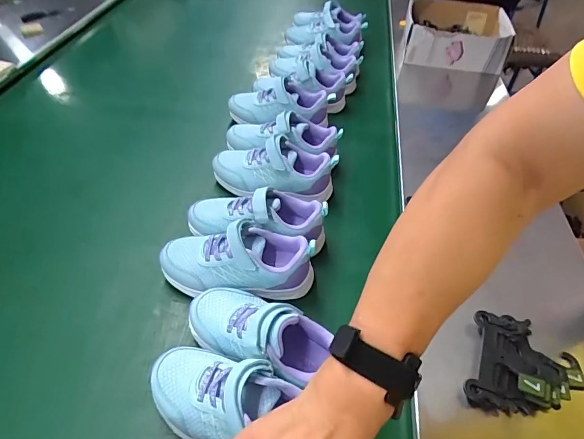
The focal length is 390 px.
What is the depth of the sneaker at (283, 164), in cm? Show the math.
Edges: (213, 158), (336, 165)
Physical size parallel to the image plane ≈ 19.2 cm
Size in pixels = sqrt((336 - 213)^2 + (165 - 158)^2) = 123 px
Distance = focal length * physical size / size in pixels = 390 * 19.2 / 123 = 60.9 cm
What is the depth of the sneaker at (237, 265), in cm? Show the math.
Edges: (159, 255), (311, 262)
Physical size parallel to the image plane ≈ 18.9 cm
Size in pixels = sqrt((311 - 159)^2 + (262 - 255)^2) = 152 px
Distance = focal length * physical size / size in pixels = 390 * 18.9 / 152 = 48.5 cm
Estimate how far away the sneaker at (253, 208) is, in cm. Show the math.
Edges: (188, 209), (324, 231)
Physical size parallel to the image plane ≈ 18.8 cm
Size in pixels = sqrt((324 - 188)^2 + (231 - 209)^2) = 138 px
Distance = focal length * physical size / size in pixels = 390 * 18.8 / 138 = 53.1 cm
